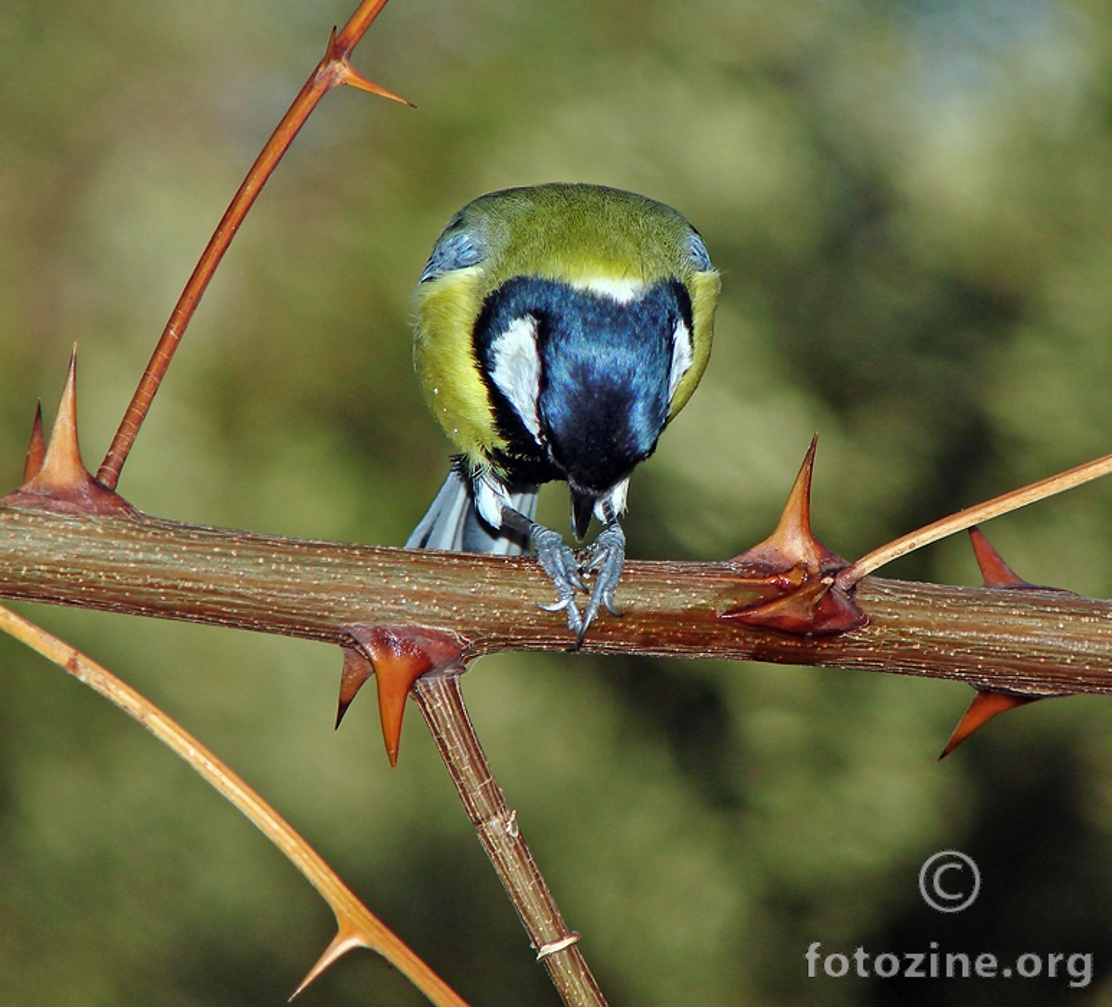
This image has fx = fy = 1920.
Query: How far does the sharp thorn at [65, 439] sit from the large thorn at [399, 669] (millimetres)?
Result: 72 mm
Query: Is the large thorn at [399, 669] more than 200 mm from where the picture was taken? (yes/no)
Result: yes
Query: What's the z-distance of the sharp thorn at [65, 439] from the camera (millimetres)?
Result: 342 mm
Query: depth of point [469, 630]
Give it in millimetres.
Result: 357 mm
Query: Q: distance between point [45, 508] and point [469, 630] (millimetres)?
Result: 80 mm
